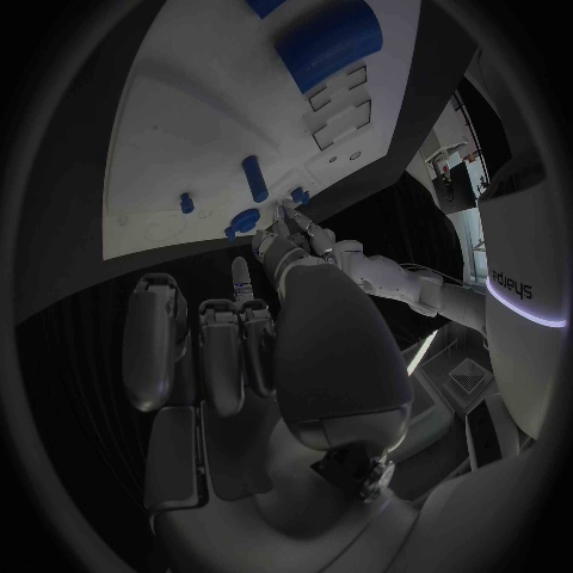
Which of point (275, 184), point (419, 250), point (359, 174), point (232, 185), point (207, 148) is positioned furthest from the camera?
point (419, 250)

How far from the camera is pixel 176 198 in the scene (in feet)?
0.439

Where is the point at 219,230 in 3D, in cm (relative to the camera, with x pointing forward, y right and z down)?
(29.5, -12.5, -8.6)

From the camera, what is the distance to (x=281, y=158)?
0.179m

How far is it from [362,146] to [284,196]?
0.515ft

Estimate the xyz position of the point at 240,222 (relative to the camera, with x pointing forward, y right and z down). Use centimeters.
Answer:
(28.2, -7.7, -9.3)

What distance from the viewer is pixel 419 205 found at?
3.378 ft

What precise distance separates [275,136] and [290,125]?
0.062 feet

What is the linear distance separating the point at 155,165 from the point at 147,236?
12.8 cm

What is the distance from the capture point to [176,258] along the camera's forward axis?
0.316 meters

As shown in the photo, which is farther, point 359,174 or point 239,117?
point 359,174

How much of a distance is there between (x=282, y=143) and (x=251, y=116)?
0.191 feet

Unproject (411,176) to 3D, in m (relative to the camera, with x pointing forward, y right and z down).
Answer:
(1.046, 1.164, -0.792)

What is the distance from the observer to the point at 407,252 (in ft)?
3.387

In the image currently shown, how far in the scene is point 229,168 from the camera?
0.141 metres

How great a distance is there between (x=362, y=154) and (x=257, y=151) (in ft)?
0.688

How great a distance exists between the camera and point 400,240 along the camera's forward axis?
104.4 centimetres

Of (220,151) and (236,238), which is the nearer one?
(220,151)

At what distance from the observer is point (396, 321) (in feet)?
3.708

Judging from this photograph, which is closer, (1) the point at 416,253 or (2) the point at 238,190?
(2) the point at 238,190

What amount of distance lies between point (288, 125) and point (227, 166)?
0.071 metres

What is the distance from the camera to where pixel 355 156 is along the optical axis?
0.232 meters

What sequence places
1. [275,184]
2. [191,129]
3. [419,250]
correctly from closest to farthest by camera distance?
[191,129] → [275,184] → [419,250]
